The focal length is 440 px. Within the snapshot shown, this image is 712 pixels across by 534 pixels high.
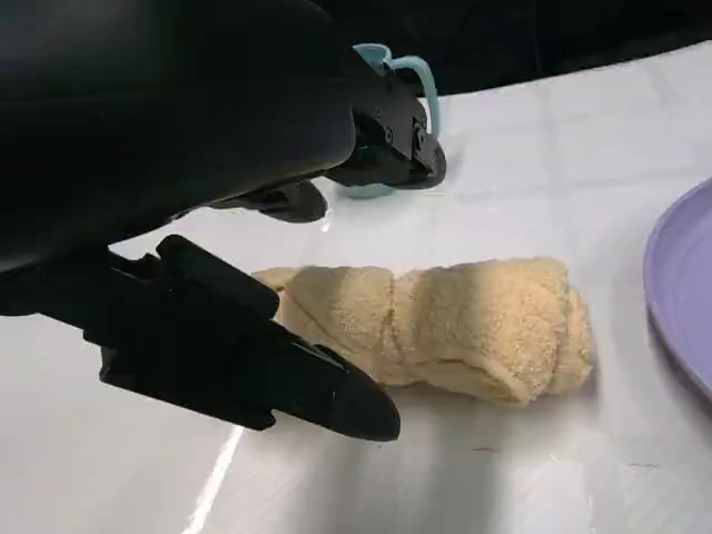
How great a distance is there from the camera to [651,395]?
184 mm

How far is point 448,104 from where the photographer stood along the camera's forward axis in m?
0.445

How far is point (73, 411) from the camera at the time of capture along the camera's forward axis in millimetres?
295

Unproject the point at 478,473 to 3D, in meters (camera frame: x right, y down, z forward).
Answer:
(0.049, 0.087, 0.184)

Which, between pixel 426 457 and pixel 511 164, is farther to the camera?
pixel 511 164

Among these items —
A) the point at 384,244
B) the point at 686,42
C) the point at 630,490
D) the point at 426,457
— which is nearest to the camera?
the point at 630,490

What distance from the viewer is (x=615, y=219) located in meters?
0.263

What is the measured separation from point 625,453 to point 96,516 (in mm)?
258

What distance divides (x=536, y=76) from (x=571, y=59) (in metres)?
0.052

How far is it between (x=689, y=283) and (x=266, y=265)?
0.269 m

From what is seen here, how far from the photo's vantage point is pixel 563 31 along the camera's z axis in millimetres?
631

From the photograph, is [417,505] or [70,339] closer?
[417,505]

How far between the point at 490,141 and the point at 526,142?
3.1 centimetres

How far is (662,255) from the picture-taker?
0.211m

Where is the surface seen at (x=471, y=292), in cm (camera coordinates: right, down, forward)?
(4.5, 1.0, 18.3)

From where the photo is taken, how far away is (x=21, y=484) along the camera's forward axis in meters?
0.263

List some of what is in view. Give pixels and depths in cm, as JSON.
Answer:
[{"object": "towel", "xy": [445, 325], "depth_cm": 18.0}]

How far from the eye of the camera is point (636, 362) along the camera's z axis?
0.196 m
